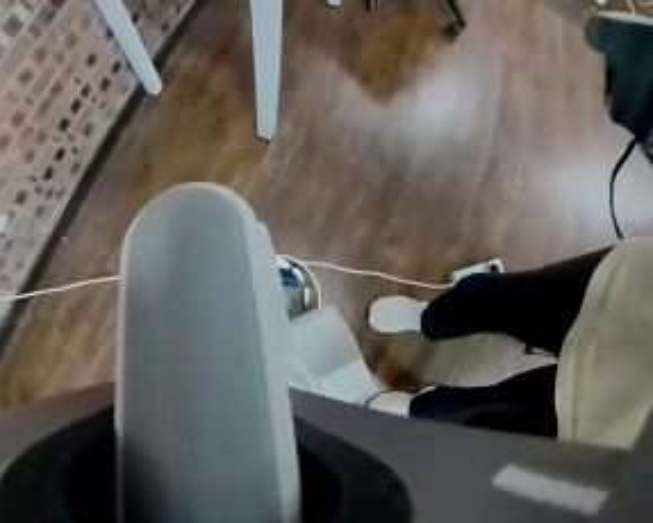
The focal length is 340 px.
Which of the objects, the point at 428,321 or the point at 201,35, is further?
the point at 201,35

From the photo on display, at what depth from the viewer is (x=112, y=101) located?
95.8cm

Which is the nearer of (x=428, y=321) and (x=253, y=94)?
(x=428, y=321)

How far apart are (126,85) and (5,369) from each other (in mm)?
1230

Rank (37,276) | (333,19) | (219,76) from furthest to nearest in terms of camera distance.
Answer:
(333,19), (219,76), (37,276)

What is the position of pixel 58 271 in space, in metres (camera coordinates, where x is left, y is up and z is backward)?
(0.967, -0.071, -1.015)

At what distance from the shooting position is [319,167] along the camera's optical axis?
123.5 cm

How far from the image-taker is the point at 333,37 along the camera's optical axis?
130.8 centimetres

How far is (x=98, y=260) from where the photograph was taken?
41.44 inches

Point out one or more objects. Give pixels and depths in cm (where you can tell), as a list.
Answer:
- handle (203,367)
- pan (296,289): 113.8 cm

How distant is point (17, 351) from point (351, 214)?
4.476ft

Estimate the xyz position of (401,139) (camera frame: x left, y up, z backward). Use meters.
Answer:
(-0.297, 0.442, -1.304)

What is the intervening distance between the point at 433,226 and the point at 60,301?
1.386m

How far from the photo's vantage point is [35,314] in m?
0.982

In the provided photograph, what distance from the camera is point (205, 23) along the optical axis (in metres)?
1.210

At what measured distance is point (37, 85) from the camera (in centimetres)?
60.3

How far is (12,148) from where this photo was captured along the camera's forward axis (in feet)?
2.042

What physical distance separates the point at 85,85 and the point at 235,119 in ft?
1.861
